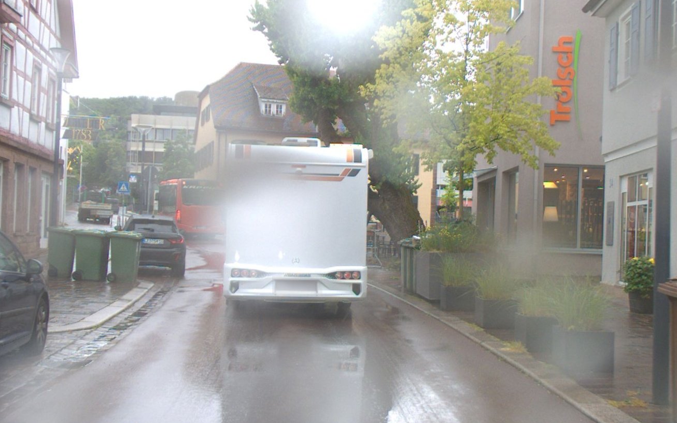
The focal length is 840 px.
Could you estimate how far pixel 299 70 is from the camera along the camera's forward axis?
23.7 m

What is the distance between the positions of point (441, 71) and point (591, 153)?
381 inches

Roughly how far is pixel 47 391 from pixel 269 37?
789 inches

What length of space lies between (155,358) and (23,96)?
50.3ft

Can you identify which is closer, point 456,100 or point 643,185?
point 456,100

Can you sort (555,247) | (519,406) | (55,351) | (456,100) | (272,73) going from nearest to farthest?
1. (519,406)
2. (55,351)
3. (456,100)
4. (555,247)
5. (272,73)

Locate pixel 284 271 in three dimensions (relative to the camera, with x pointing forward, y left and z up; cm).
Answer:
(1260, 81, -86)

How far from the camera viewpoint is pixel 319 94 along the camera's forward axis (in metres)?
23.8

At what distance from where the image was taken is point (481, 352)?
989cm

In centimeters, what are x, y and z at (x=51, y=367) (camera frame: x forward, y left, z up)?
(850, 291, -151)

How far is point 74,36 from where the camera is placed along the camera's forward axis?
2685cm

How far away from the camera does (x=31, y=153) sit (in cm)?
2328

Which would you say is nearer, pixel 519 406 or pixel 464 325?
pixel 519 406

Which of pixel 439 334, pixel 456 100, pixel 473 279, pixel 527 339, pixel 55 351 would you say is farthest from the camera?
pixel 456 100

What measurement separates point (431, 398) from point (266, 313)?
18.5ft

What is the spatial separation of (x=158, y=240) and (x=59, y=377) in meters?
13.5

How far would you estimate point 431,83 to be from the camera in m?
15.4

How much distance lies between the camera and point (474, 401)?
23.2 feet

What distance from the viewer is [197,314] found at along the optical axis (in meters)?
12.4

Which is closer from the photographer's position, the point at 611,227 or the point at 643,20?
the point at 643,20

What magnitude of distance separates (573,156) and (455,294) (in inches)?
427

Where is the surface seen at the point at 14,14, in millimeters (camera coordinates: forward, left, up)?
(19624, 7550, 4372)

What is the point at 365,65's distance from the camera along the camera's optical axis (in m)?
22.6
